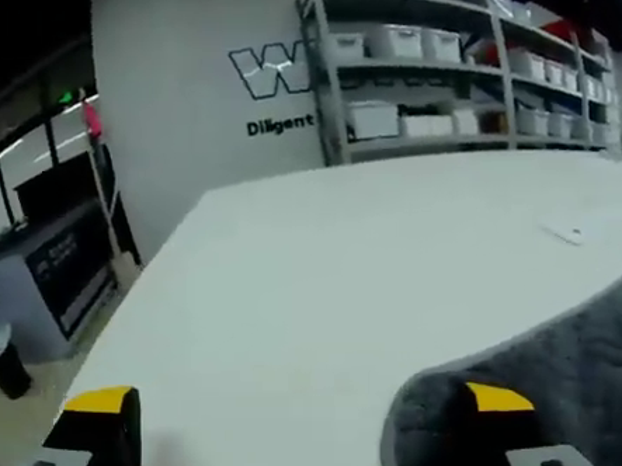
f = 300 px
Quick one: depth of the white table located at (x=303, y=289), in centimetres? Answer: 22.8 cm from the camera.
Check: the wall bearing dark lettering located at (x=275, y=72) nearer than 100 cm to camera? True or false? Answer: False
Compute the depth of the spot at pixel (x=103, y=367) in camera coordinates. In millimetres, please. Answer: Looks like 159 mm.
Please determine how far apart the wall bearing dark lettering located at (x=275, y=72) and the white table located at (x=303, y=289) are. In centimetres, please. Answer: About 231.4 cm.
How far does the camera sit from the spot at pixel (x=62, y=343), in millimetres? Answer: Somewhere near 1174 mm.
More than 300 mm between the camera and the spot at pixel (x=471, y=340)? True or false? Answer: False
